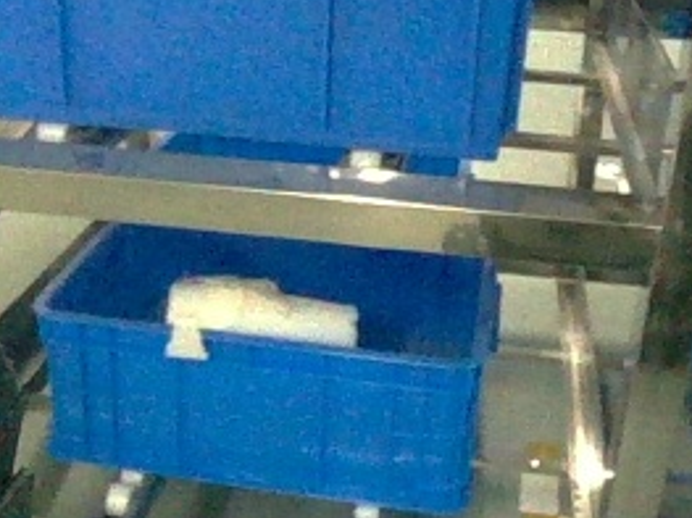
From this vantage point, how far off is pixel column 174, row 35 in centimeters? 72.0 centimeters
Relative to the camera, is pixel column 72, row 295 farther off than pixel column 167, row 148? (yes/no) Yes
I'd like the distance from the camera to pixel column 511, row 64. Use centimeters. 72.9 centimeters
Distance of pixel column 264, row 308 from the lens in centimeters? 98.1 centimeters
